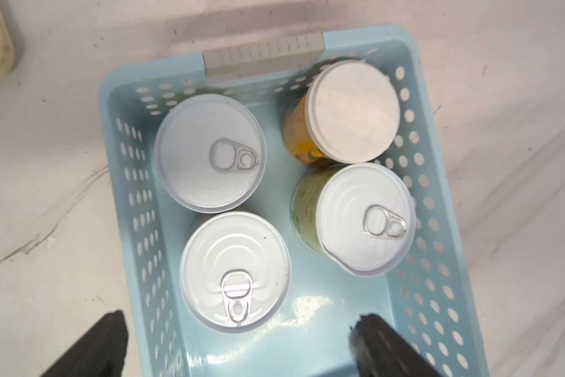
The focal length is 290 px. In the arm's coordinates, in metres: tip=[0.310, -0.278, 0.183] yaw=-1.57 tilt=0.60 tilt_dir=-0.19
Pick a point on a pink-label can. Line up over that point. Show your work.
Pink-label can: at (235, 269)
Where the gripper would land: (225, 264)
Gap right in the picture ≈ 0.007 m
Gap up in the picture ≈ -0.003 m
Picture right, in the arm's axes = (cos(yaw), sin(yaw)) = (cos(-1.57), sin(-1.57)) = (0.001, -1.000)
Picture up, in the arm's axes = (-sin(yaw), cos(yaw)) = (1.000, 0.001)
Move = gap right × picture right + gap up × picture up = 0.007 × (0.001, -1.000) + (-0.003) × (1.000, 0.001) = (-0.003, -0.007) m
New position = tip + move = (0.310, -0.278) + (-0.003, -0.007) = (0.307, -0.285) m
Length of the move = √((-0.003)² + (-0.007)²) = 0.008 m
Already lined up (within 0.02 m)? 0.008 < 0.02, so yes
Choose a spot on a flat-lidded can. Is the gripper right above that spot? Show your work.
Flat-lidded can: at (355, 110)
Where the gripper would land: (225, 264)
Gap right in the picture ≈ 0.086 m
Gap up in the picture ≈ 0.096 m
Picture right, in the arm's axes = (cos(yaw), sin(yaw)) = (cos(-1.57), sin(-1.57)) = (0.001, -1.000)
Picture up, in the arm's axes = (-sin(yaw), cos(yaw)) = (1.000, 0.001)
Move = gap right × picture right + gap up × picture up = 0.086 × (0.001, -1.000) + 0.096 × (1.000, 0.001) = (0.096, -0.086) m
New position = tip + move = (0.310, -0.278) + (0.096, -0.086) = (0.406, -0.364) m
Length of the move = √(0.096² + (-0.086)²) = 0.129 m
Lined up (within 0.02 m)? 0.129 ≥ 0.02, so no
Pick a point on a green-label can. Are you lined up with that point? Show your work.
Green-label can: at (366, 217)
Where the gripper would land: (225, 264)
Gap right in the picture ≈ 0.101 m
Gap up in the picture ≈ 0.029 m
Picture right, in the arm's axes = (cos(yaw), sin(yaw)) = (cos(-1.57), sin(-1.57)) = (0.001, -1.000)
Picture up, in the arm's axes = (-sin(yaw), cos(yaw)) = (1.000, 0.001)
Move = gap right × picture right + gap up × picture up = 0.101 × (0.001, -1.000) + 0.029 × (1.000, 0.001) = (0.029, -0.101) m
New position = tip + move = (0.310, -0.278) + (0.029, -0.101) = (0.339, -0.379) m
Length of the move = √(0.029² + (-0.101)²) = 0.105 m
Lined up (within 0.02 m)? 0.105 ≥ 0.02, so no
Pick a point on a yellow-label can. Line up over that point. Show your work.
Yellow-label can: at (210, 152)
Where the gripper would land: (225, 264)
Gap right in the picture ≈ -0.011 m
Gap up in the picture ≈ 0.070 m
Picture right, in the arm's axes = (cos(yaw), sin(yaw)) = (cos(-1.57), sin(-1.57)) = (0.001, -1.000)
Picture up, in the arm's axes = (-sin(yaw), cos(yaw)) = (1.000, 0.001)
Move = gap right × picture right + gap up × picture up = -0.011 × (0.001, -1.000) + 0.070 × (1.000, 0.001) = (0.070, 0.011) m
New position = tip + move = (0.310, -0.278) + (0.070, 0.011) = (0.380, -0.267) m
Length of the move = √(0.070² + 0.011²) = 0.071 m
Already lined up (within 0.02 m)? 0.071 ≥ 0.02, so no
